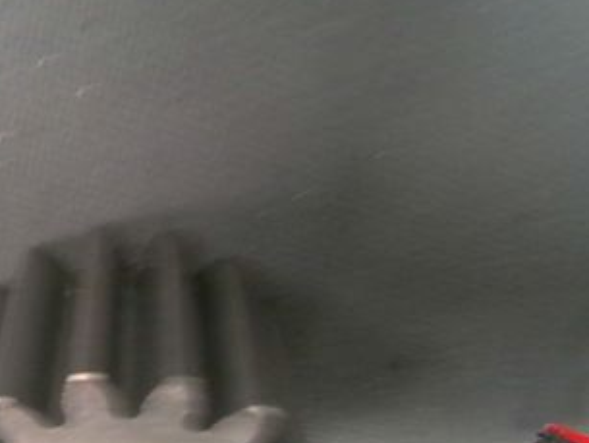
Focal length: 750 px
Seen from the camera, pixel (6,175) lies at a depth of 7.8 cm.
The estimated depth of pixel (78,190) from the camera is 8.0 cm.
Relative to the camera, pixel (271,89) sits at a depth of 7.8 cm.
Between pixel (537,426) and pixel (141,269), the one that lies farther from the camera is pixel (537,426).
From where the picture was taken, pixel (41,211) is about 8.1 cm away.
